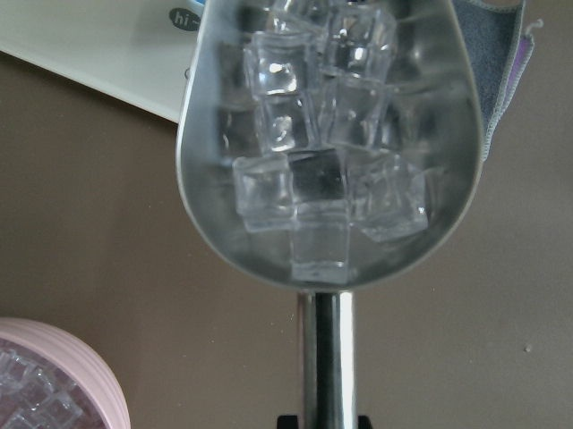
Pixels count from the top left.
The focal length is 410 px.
* **the ice near (263,179) grasp width:** 1.8 cm
* **the ice near (263,179) camera depth:** 13.3 cm
